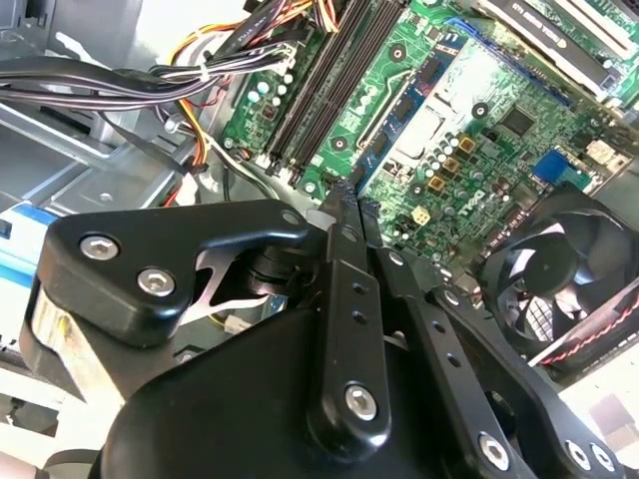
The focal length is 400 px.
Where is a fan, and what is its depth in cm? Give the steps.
Location: (559, 269)
Endpoints: (495, 315), (615, 218)
Span in pixels = sqrt((615 - 495)**2 + (315 - 218)**2) = 154 px
Actual span ~ 9.3 cm
Depth = focal length * actual span / span in pixels = 400 * 9.3 / 154 = 24.2 cm
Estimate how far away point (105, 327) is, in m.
0.070
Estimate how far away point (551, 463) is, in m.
0.076
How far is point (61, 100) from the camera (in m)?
0.196
